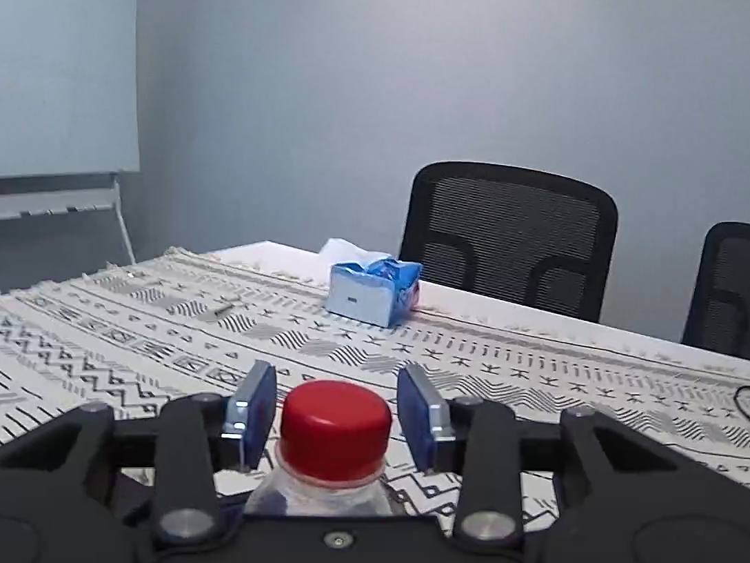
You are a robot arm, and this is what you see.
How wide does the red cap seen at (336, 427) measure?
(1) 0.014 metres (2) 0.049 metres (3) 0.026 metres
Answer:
(3) 0.026 metres
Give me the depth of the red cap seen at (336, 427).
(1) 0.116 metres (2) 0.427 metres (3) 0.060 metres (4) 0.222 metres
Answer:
(1) 0.116 metres
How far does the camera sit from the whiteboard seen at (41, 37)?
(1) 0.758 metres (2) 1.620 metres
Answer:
(2) 1.620 metres
